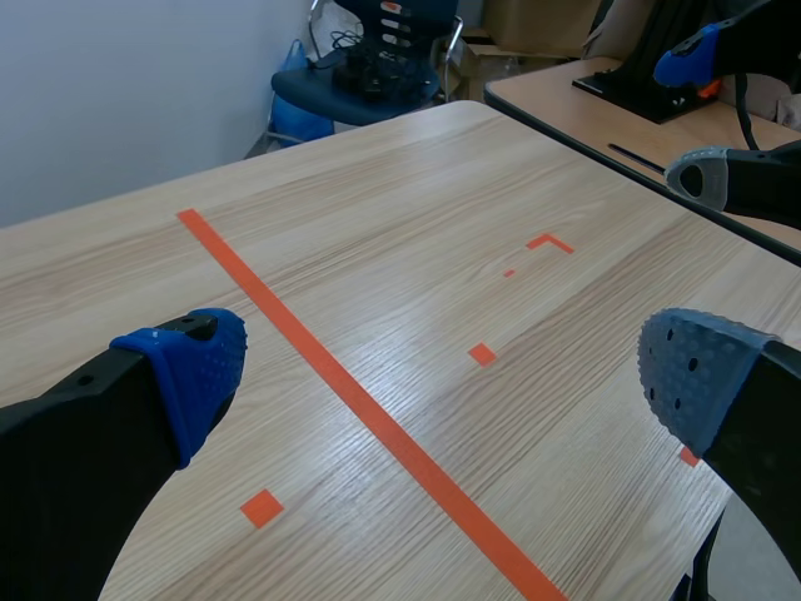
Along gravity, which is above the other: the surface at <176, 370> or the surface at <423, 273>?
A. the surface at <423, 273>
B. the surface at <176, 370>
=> B
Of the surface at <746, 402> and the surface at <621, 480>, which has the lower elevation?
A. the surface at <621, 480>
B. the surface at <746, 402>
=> A
